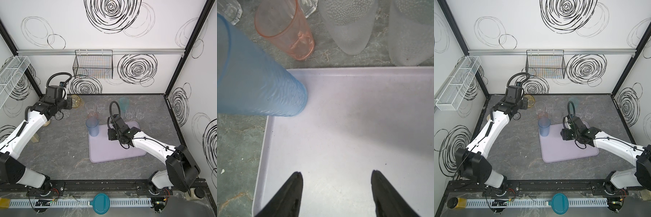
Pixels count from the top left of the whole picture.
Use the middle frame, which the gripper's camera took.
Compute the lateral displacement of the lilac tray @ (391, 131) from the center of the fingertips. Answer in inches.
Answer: Best guess: 3.4 in right.
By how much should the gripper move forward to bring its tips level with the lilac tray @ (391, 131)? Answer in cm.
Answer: 8.6 cm from the fingertips.
